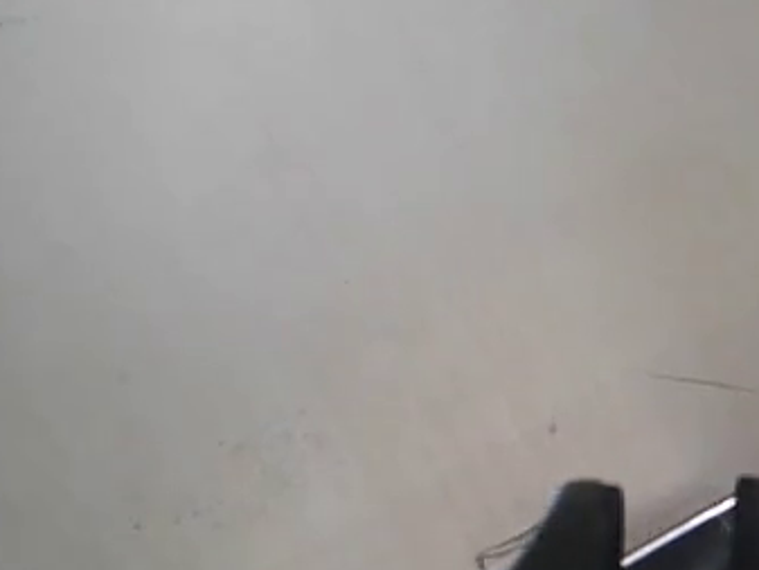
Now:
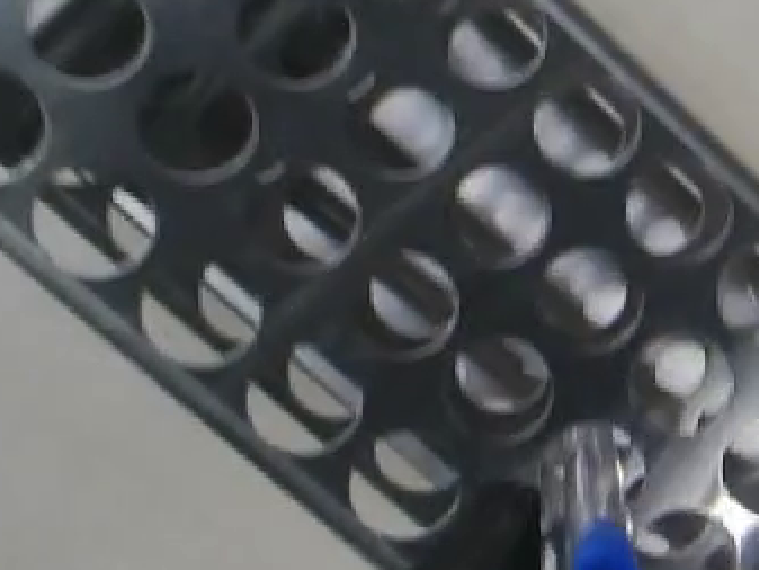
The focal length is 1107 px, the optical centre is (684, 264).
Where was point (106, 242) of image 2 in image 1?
out of view
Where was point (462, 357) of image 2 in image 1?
out of view
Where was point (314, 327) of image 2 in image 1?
out of view
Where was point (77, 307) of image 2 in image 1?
out of view
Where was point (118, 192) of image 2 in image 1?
out of view
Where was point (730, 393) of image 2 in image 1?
out of view
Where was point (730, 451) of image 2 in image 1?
out of view
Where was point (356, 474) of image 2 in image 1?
out of view
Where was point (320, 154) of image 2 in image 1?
out of view
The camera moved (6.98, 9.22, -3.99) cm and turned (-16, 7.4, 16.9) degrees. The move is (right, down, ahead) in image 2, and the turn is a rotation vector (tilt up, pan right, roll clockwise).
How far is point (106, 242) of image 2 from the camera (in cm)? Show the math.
Match in image 1: out of view, so can't triangulate
Estimated depth ≈ 20.9 cm
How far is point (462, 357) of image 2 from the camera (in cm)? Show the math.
Match in image 1: out of view, so can't triangulate
Estimated depth ≈ 22.1 cm
